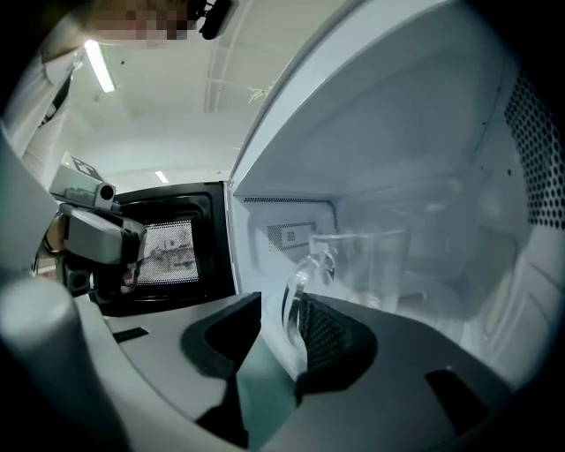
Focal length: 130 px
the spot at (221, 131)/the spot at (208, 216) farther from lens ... spot at (221, 131)
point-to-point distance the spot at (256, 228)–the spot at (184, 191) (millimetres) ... 138
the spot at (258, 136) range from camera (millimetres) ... 98
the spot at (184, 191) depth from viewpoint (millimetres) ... 187
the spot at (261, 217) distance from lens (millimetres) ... 235
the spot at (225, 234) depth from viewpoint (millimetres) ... 216
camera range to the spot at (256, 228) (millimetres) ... 230
